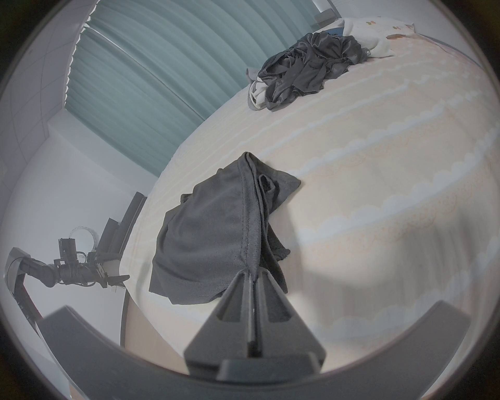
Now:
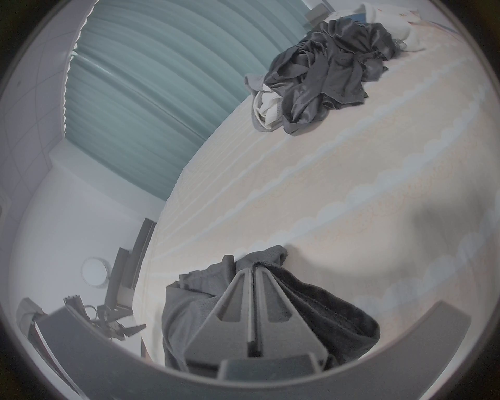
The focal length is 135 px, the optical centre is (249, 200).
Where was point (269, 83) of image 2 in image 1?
[261, 76]
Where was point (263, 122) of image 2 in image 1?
[255, 102]
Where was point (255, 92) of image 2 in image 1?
[251, 81]
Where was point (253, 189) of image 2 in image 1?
[241, 142]
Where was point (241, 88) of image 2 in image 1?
[242, 74]
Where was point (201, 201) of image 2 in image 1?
[200, 159]
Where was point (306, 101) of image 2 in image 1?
[281, 89]
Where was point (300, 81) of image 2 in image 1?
[281, 76]
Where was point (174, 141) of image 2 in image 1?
[174, 118]
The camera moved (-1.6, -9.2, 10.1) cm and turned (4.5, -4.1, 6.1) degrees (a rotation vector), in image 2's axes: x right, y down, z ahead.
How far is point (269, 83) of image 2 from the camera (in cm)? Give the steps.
Match in image 1: (261, 76)
Lens distortion: too large to triangulate
Depth by eye ≈ 18.0 cm
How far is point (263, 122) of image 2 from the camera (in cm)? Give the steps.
Match in image 1: (255, 102)
Lens distortion: too large to triangulate
Depth by eye ≈ 26.1 cm
